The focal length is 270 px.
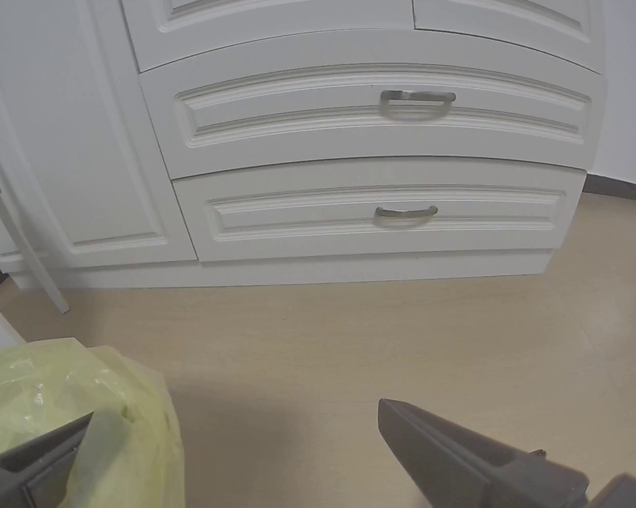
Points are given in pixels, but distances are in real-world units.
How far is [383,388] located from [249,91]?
47.2 centimetres

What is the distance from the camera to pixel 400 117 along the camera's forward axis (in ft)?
1.22

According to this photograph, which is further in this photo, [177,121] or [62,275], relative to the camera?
[62,275]

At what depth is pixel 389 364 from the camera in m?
0.41

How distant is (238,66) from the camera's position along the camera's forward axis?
12.42 inches

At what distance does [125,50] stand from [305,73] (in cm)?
27.4

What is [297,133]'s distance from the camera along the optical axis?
378mm

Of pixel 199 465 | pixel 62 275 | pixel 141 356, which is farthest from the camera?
pixel 62 275

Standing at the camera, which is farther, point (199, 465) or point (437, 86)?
point (437, 86)

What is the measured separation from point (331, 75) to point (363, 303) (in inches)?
15.31

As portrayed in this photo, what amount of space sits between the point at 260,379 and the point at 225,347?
0.10 m

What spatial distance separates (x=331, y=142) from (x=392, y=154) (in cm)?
9.4

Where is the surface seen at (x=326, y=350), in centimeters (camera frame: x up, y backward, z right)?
(-16.0, -43.4, 1.8)

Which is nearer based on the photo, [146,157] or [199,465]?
[199,465]

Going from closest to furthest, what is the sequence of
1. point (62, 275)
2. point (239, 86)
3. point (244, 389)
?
point (239, 86), point (244, 389), point (62, 275)

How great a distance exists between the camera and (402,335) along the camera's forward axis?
45.5 cm

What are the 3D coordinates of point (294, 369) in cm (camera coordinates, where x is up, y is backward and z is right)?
(-18.3, -40.2, -3.1)

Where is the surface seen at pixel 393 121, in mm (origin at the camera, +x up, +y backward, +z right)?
(190, -375, 115)

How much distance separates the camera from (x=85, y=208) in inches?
16.34

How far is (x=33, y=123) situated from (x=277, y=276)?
0.60 meters

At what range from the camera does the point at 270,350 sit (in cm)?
43.2

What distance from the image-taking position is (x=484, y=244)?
0.51 meters

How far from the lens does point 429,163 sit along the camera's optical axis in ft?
1.36
